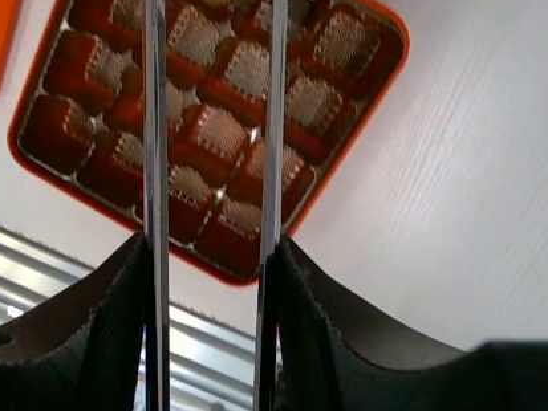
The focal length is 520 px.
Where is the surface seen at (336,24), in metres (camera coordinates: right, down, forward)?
(0.036, -0.107, 0.306)

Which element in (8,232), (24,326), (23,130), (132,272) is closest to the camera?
(24,326)

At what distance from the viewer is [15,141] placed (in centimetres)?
30.4

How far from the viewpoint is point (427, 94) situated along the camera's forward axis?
0.33 meters

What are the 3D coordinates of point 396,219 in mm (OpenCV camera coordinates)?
(80, 9, 357)

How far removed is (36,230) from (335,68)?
0.834ft

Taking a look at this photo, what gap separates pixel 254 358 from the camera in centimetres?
40.9

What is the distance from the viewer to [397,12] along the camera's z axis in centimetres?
31.0

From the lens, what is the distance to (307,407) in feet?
0.28

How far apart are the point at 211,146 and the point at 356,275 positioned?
0.14 m

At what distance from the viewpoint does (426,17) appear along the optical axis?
12.21 inches

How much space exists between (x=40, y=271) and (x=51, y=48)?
193 millimetres

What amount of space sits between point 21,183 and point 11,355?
354 mm

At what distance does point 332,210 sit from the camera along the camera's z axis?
0.36 metres

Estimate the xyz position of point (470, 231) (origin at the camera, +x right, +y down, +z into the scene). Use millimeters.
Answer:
(128, 16, 355)

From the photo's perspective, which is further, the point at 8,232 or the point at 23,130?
the point at 8,232

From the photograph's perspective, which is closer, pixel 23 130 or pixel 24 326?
pixel 24 326

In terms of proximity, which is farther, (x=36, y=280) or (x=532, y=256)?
(x=36, y=280)

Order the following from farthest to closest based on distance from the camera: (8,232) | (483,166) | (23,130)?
1. (8,232)
2. (483,166)
3. (23,130)

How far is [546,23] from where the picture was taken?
306 mm

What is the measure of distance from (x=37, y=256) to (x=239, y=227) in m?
0.18

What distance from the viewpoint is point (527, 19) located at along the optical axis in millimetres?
306

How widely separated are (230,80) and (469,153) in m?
0.16
